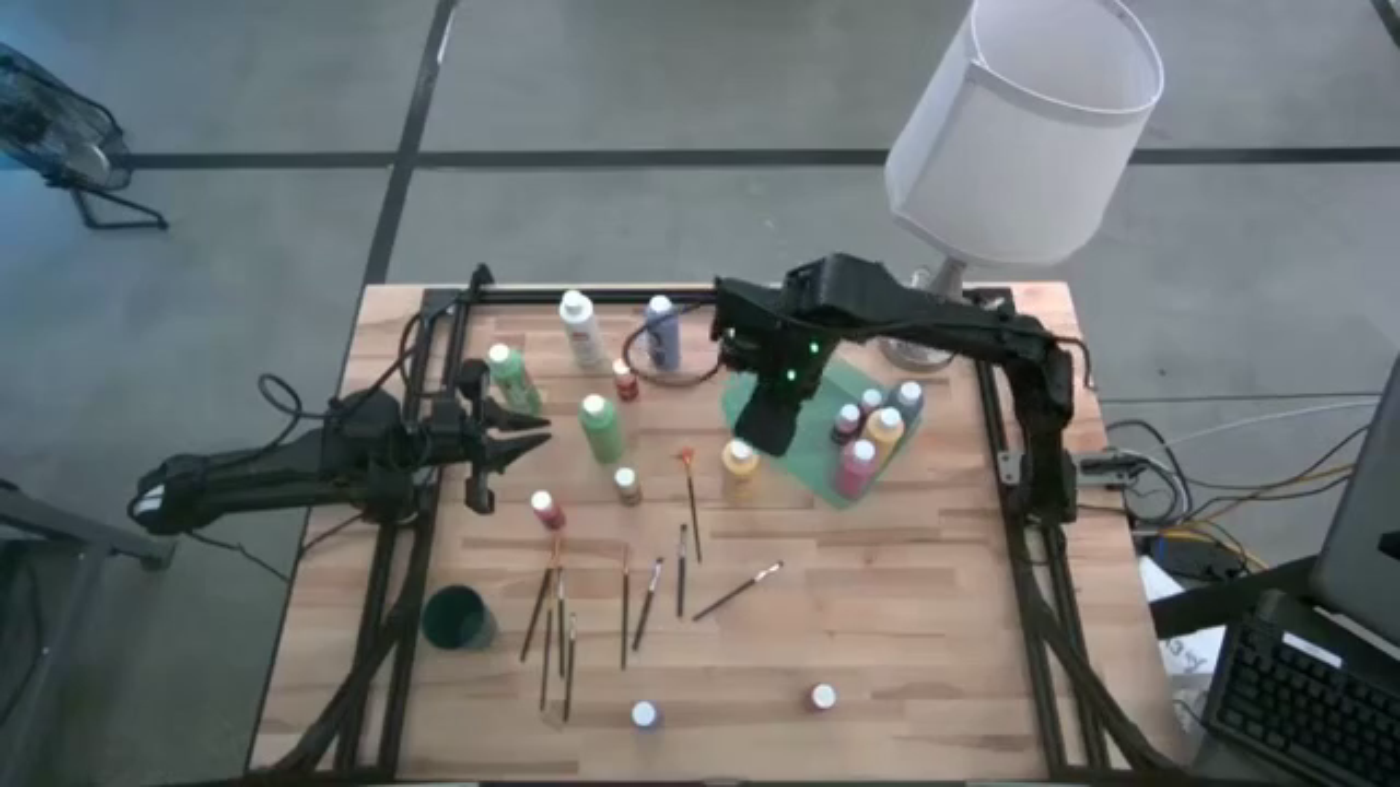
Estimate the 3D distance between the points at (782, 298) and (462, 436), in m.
0.387
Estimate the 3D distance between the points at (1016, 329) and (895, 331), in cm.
11.4
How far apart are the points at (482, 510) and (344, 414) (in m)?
0.184
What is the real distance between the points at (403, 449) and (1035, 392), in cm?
69.1
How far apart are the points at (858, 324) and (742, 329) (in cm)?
11.7
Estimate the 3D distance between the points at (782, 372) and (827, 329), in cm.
12.7
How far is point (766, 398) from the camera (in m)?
0.775
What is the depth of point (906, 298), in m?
0.644
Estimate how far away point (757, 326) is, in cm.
68.4
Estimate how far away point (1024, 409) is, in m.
0.689
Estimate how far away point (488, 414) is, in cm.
85.0
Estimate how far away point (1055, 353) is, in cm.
71.2
